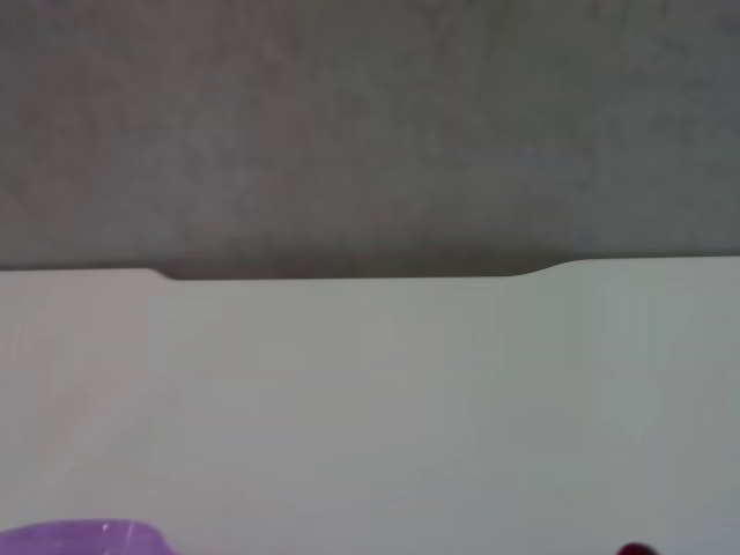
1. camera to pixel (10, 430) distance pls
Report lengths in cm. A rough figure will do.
49 cm, roughly.
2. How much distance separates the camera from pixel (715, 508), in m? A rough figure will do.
Around 0.33 m.
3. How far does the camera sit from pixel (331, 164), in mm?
It's 563 mm away.
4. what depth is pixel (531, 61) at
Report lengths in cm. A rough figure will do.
Approximately 48 cm.
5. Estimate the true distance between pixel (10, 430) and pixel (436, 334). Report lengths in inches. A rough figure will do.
Roughly 12 in.
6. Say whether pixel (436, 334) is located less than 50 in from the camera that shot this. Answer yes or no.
yes
